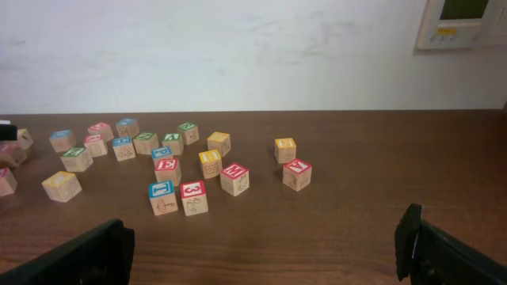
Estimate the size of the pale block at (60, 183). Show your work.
True size ≈ 4.2 cm
Edge pixels: (54, 174), (70, 199)
Size in the image = √((70 - 54)² + (199 - 174)²) = 30 px
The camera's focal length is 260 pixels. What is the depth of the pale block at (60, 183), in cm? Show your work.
Distance = focal length × true size / size in the image = 260 × 4.2 / 30 = 36.4 cm
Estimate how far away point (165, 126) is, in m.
0.566
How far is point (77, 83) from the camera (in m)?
0.607
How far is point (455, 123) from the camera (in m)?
0.541
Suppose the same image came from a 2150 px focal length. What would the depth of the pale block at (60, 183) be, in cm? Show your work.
Distance = focal length × true size / size in the image = 2150 × 4.2 / 30 = 301.0 cm
